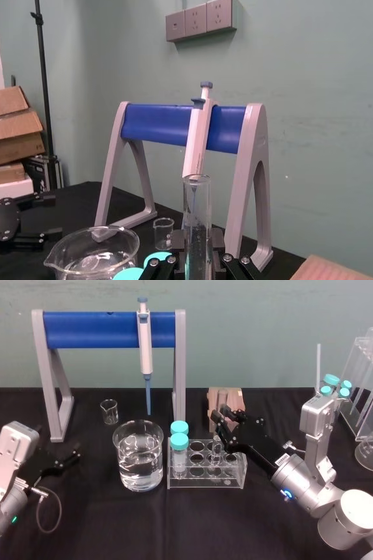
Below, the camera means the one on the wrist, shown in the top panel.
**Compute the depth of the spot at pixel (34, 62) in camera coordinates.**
About 180 centimetres

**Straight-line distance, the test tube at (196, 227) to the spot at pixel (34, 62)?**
About 206 centimetres

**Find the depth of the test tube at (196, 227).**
About 15 centimetres

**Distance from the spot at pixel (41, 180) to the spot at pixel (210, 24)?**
About 147 centimetres

